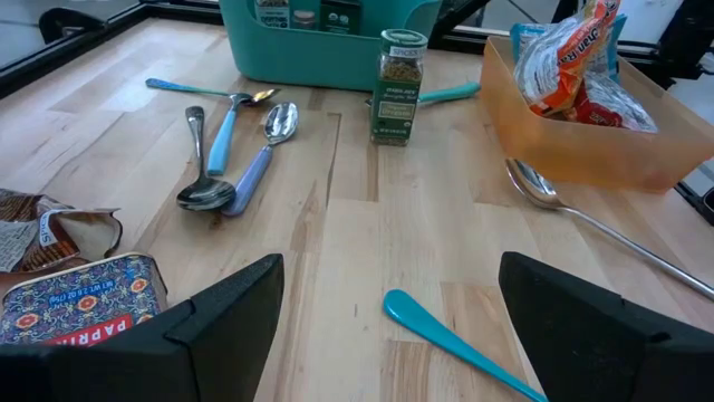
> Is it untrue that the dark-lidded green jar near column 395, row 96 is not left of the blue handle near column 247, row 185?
no
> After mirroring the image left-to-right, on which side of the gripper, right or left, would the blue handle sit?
right
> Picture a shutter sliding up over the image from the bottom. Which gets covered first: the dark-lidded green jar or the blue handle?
the blue handle
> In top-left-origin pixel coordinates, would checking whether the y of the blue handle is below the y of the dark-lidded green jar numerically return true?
no
